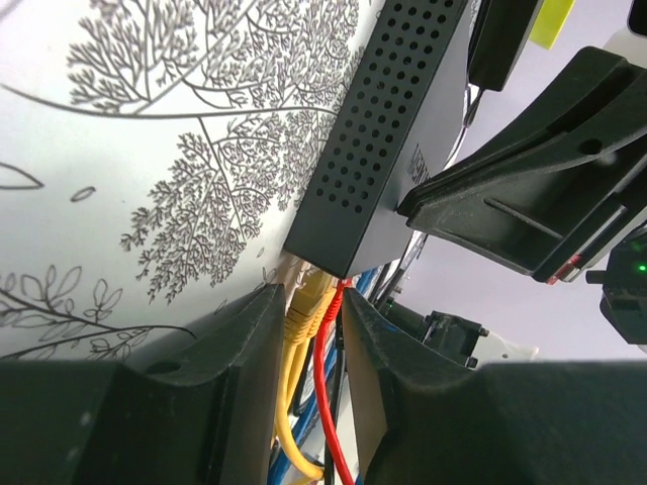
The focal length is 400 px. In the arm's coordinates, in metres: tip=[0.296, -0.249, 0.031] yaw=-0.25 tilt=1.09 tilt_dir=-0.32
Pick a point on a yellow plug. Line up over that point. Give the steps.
Yellow plug: pixel (300, 310)
Going straight down, the gripper lands at: (307, 292)
Offset right in the image ≈ -0.005 m
Offset up in the image ≈ -0.009 m
Image right, in the arm's axes = (cos(yaw), sin(yaw)) = (cos(-0.25), sin(-0.25)) = (0.969, -0.247)
Image up, in the arm's axes = (-sin(yaw), cos(yaw)) = (0.247, 0.969)
Move = offset right × image right + offset up × image up = -0.005 × (0.969, -0.247) + (-0.009) × (0.247, 0.969) = (-0.007, -0.007) m
New position = tip + move = (0.296, -0.249) + (-0.007, -0.007) = (0.289, -0.256) m
Distance to move = √((-0.007)² + (-0.007)²) = 0.010 m
Lined up before moving (within 0.02 m)? 0.010 < 0.02, so yes
